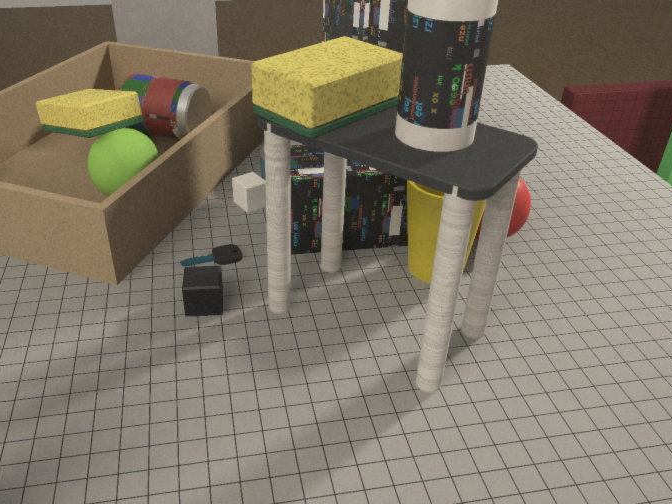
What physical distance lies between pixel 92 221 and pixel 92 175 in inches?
5.05

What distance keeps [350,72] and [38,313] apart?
0.316m

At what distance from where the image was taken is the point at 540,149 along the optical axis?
80.1 centimetres

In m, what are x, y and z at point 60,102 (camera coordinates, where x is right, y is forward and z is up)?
(-0.275, 0.633, 0.150)

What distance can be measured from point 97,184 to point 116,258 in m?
0.127

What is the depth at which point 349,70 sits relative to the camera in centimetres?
41.6

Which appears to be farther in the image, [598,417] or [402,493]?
[598,417]

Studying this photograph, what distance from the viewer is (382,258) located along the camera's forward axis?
59.7cm

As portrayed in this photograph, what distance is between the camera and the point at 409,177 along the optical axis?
38.6 centimetres

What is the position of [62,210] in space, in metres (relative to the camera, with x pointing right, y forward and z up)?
(-0.225, 0.520, 0.034)

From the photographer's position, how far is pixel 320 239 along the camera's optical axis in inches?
23.28

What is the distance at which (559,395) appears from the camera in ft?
1.528

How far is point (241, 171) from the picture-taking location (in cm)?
72.8

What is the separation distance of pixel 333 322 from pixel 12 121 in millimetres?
468

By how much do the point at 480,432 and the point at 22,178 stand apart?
54.6cm

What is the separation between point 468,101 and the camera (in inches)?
15.38

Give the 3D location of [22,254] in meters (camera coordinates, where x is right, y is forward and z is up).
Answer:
(-0.282, 0.567, -0.002)

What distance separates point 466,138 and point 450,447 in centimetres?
19.8

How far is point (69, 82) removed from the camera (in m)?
0.800
